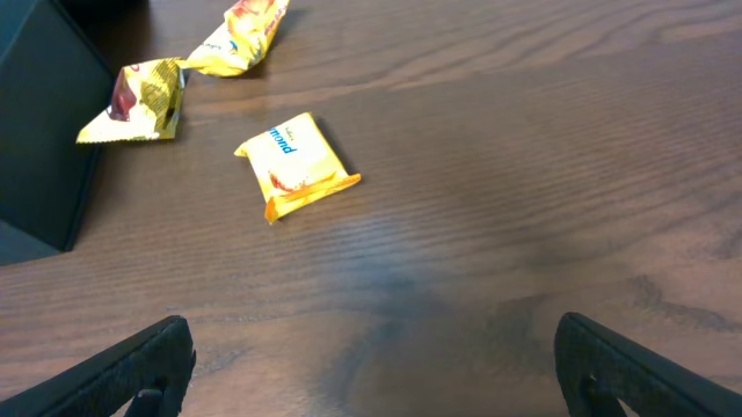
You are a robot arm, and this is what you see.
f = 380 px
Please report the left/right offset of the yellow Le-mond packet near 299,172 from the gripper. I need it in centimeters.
4.2 centimeters left
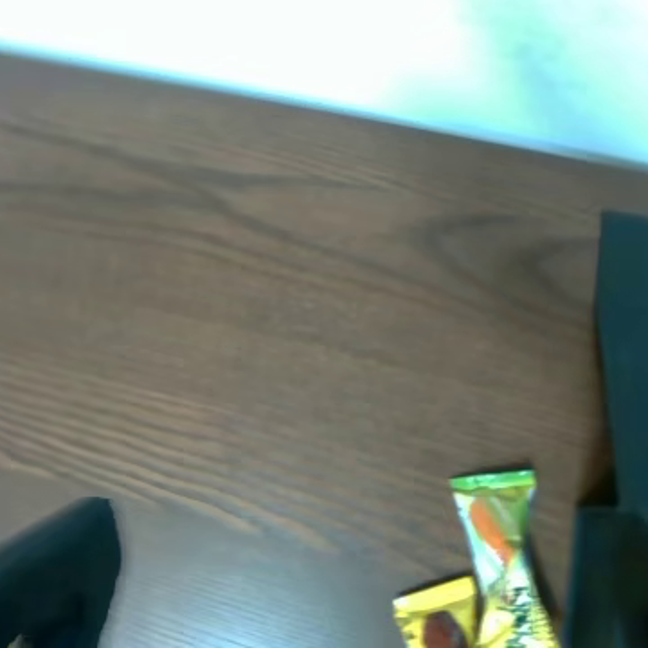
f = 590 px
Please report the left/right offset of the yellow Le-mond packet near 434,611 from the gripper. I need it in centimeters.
4.9 centimeters right
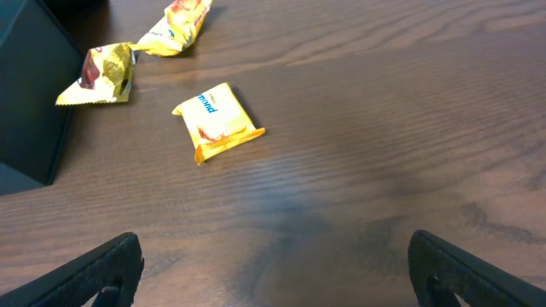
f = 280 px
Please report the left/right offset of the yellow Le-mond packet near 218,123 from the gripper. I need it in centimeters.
4.4 centimeters left
